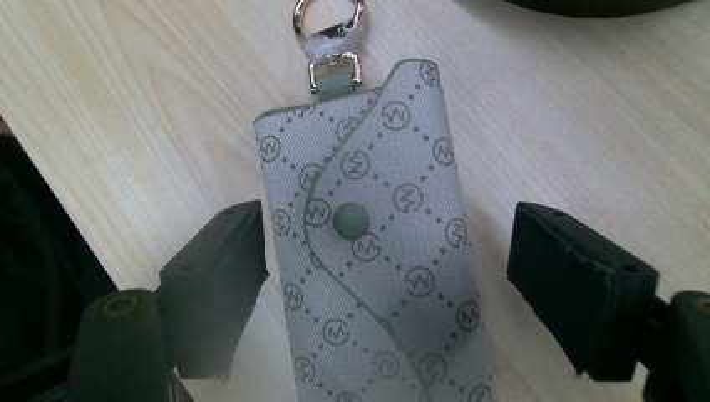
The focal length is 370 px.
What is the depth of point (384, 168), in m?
0.11
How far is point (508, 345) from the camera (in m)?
0.13
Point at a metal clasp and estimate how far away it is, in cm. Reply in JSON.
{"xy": [330, 32], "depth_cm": 12.6}
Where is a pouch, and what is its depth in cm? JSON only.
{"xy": [377, 243], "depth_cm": 10.7}
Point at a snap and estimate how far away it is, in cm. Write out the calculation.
Location: (350, 220)
Endpoints: (351, 203), (351, 240)
Apparent size = 240 - 203 = 37 px
Real size ~ 1.1 cm
Distance = focal length * real size / apparent size = 370 * 1.1 / 37 = 11.0 cm
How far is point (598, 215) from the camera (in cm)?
12.1
